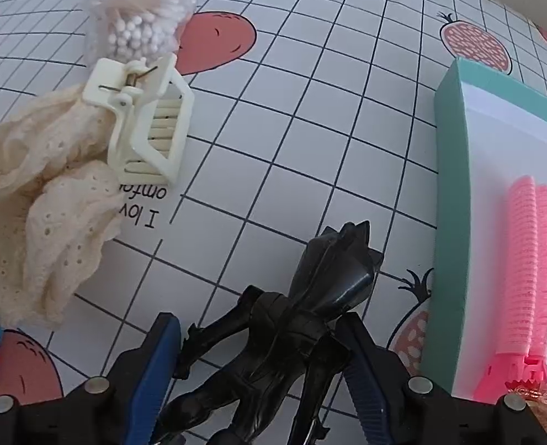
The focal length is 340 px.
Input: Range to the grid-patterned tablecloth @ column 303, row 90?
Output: 168 millimeters
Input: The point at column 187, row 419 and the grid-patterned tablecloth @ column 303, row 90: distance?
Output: 158 millimeters
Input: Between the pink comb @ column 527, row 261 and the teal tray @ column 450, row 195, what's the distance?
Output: 46 millimeters
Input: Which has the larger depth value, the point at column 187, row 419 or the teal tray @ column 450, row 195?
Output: the teal tray @ column 450, row 195
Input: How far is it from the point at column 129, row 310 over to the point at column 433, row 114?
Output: 181 millimeters
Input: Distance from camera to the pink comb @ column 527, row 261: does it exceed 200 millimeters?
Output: no
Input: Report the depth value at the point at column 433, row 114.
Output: 168 millimeters
